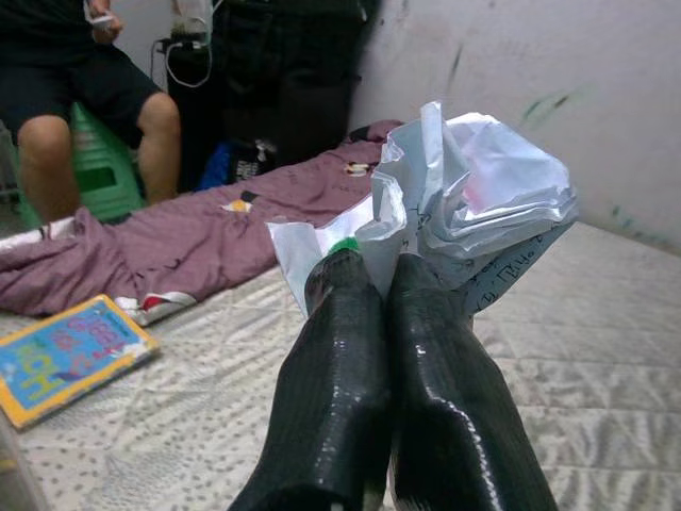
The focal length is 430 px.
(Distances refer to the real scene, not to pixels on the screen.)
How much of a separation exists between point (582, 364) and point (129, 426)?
0.678 meters

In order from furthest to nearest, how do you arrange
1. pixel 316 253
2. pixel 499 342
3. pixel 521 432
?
pixel 499 342 → pixel 316 253 → pixel 521 432

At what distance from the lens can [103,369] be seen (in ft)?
1.945

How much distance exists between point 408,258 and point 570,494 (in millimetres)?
557

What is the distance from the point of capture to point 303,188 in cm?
116.3

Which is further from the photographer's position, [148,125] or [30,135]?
[148,125]

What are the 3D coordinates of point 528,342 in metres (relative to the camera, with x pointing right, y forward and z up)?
(0.322, 0.736, -0.153)

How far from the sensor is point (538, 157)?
12.0 cm

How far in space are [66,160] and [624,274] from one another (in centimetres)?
136.5

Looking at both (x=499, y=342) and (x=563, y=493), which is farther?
(x=499, y=342)

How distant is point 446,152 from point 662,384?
2.550ft

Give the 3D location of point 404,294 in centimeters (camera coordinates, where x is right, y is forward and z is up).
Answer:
(1.1, 7.6, -0.7)

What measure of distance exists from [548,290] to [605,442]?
0.370 meters

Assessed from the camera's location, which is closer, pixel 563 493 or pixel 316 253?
pixel 316 253

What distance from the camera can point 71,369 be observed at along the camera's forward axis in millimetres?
588

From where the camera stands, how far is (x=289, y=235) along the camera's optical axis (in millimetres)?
122

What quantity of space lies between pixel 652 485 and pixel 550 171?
602mm

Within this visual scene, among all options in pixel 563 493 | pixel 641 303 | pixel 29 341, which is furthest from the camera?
pixel 641 303

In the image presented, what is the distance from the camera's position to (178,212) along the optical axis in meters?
1.011

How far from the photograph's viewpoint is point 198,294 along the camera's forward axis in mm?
747

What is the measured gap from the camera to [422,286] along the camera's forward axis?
7.8cm

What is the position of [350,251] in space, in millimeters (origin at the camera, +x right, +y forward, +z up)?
(2, 93, 0)

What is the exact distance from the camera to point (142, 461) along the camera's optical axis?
49.4cm
